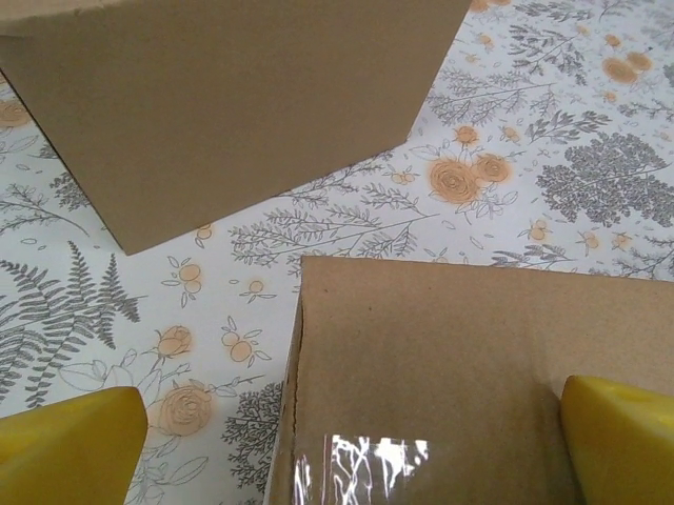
As shown by the wrist cam, the gripper reaches the brown cardboard box seen at (x=185, y=110) in aim by moving up.
To be level with the brown cardboard box seen at (x=185, y=110), the gripper must still advance 12.6 centimetres.
I need to move sideways to line up with the brown cardboard box seen at (x=185, y=110), and the move is 7.3 centimetres left.
